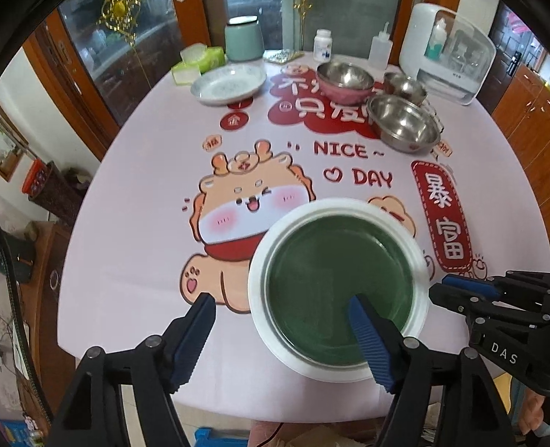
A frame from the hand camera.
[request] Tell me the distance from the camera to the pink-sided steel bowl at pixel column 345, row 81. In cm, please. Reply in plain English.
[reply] Looks like 40.2 cm.
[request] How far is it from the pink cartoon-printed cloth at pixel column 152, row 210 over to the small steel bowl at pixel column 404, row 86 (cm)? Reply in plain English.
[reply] Somewhere around 60.4 cm.
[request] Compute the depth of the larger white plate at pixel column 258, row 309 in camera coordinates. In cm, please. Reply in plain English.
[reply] Its depth is about 23.6 cm.
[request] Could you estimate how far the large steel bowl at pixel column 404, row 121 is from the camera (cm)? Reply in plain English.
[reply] Roughly 37.2 cm from the viewpoint.
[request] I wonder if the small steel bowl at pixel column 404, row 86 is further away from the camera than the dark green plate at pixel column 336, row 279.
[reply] Yes.
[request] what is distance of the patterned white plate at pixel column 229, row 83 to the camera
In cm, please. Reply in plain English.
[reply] The patterned white plate at pixel column 229, row 83 sits about 46.7 cm away.
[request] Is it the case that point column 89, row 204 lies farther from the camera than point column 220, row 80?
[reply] No.
